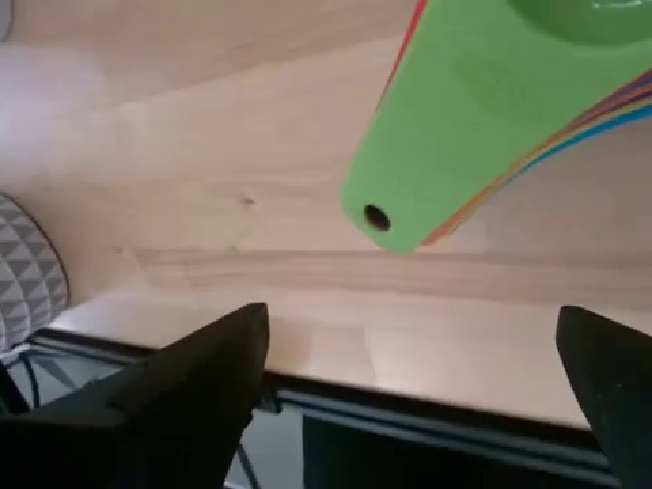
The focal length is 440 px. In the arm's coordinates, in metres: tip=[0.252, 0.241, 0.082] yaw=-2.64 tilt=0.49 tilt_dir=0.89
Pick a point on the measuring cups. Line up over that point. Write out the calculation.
Measuring cups: pixel (539, 82)
Where the gripper would land: (502, 187)
Gap right in the image ≈ 0.017 m
Gap up in the image ≈ 0.054 m
Image right, in the arm's axes = (cos(yaw), sin(yaw)) = (cos(-2.64), sin(-2.64)) = (-0.877, -0.481)
Image up, in the arm's axes = (-sin(yaw), cos(yaw)) = (0.481, -0.877)
Move = gap right × image right + gap up × image up = 0.017 × (-0.877, -0.481) + 0.054 × (0.481, -0.877) = (0.011, -0.056) m
Goal = tip + move = (0.252, 0.241) + (0.011, -0.056) = (0.263, 0.185) m
Length of the move = √(0.011² + (-0.056)²) = 0.057 m
Already lined up (within 0.02 m)? 0.057 ≥ 0.02, so no
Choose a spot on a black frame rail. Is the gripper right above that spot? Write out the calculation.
Black frame rail: pixel (390, 421)
Where the gripper would land: (502, 187)
Gap right in the image ≈ -0.040 m
Gap up in the image ≈ -0.152 m
Image right, in the arm's axes = (cos(yaw), sin(yaw)) = (cos(-2.64), sin(-2.64)) = (-0.877, -0.481)
Image up, in the arm's axes = (-sin(yaw), cos(yaw)) = (0.481, -0.877)
Move = gap right × image right + gap up × image up = -0.040 × (-0.877, -0.481) + (-0.152) × (0.481, -0.877) = (-0.038, 0.153) m
Goal = tip + move = (0.252, 0.241) + (-0.038, 0.153) = (0.214, 0.394) m
Length of the move = √((-0.038)² + 0.153²) = 0.158 m
Lined up (within 0.02 m)? 0.158 ≥ 0.02, so no
